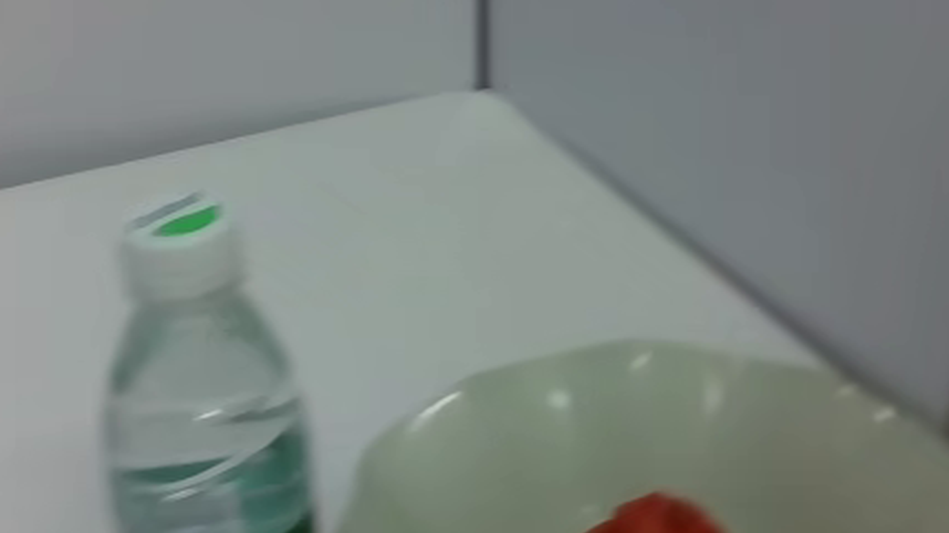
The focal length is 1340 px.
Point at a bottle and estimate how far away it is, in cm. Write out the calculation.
Pixel: (206, 432)
Opposite edges: (114, 486), (306, 458)
Size in pixels = sqrt((306 - 114)^2 + (486 - 458)^2) = 194 px
True size: about 5.4 cm
Depth = focal length * true size / size in pixels = 1340 * 5.4 / 194 = 37.3 cm
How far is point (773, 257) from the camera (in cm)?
60.9
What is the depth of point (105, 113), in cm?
77.9
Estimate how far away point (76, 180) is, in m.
0.76
